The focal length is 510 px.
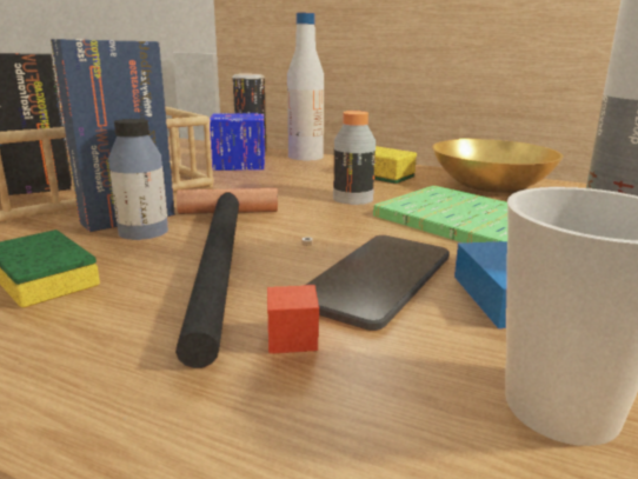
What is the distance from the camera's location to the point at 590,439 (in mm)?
245

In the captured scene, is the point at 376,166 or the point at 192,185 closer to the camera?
the point at 192,185

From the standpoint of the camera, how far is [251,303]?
1.265 ft

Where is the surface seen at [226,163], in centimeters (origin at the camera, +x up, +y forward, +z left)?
(11.6, 77.2, 13.9)

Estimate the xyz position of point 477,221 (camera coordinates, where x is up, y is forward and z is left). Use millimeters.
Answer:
(19, 521, -166)

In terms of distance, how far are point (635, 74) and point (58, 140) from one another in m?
0.621

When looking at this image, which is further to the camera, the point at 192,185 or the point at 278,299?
the point at 192,185

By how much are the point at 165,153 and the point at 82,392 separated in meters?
0.313

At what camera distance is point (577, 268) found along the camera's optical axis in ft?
0.688

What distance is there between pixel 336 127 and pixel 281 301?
0.909 meters

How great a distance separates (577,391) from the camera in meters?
0.234

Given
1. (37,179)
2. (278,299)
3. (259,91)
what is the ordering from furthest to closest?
(259,91)
(37,179)
(278,299)

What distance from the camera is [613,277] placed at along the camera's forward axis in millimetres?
204

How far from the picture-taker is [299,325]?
1.042 ft

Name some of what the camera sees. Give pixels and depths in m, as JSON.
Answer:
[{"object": "sponge", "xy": [41, 267], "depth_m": 0.384}, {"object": "bottle", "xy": [305, 94], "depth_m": 0.810}, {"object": "box", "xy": [237, 141], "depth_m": 0.762}]

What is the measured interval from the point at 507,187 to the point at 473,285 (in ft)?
1.021

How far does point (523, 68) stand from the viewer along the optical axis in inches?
37.82

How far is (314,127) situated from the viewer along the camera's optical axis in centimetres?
83.4
